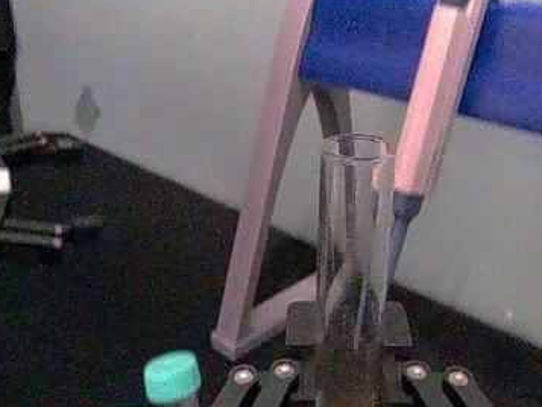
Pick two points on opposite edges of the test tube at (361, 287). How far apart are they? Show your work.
Physical size ≈ 1.6 cm
Opposite edges: (317, 286), (387, 288)
Size in pixels = √((387 − 317)² + (288 − 286)²) = 70 px
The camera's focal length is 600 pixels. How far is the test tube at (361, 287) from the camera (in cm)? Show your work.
Depth = focal length × physical size ÷ size in pixels = 600 × 1.6 ÷ 70 = 13.7 cm
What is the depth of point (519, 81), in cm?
31.6
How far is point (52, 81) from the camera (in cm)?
90.2
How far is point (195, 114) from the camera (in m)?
0.699
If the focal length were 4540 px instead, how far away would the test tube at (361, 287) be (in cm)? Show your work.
Depth = focal length × physical size ÷ size in pixels = 4540 × 1.6 ÷ 70 = 103.8 cm
